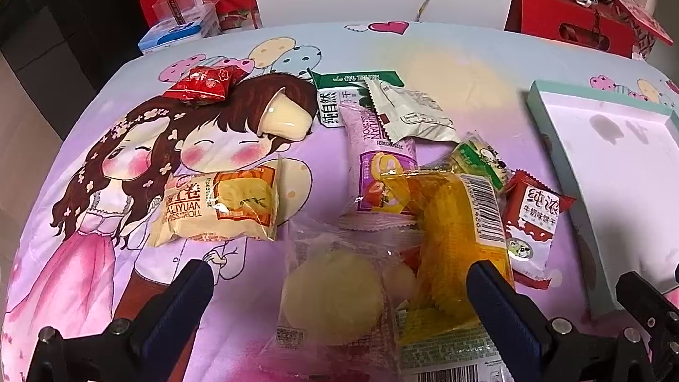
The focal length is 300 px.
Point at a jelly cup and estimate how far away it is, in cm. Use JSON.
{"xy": [286, 121], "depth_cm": 24.9}
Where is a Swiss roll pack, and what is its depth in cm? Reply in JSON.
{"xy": [220, 207], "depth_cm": 19.1}
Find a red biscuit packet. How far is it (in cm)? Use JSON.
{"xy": [532, 224], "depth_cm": 17.0}
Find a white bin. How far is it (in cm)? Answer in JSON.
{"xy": [379, 4], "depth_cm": 39.7}
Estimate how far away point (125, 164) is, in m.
0.251
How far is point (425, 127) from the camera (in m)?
0.205
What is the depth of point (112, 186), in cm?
24.2
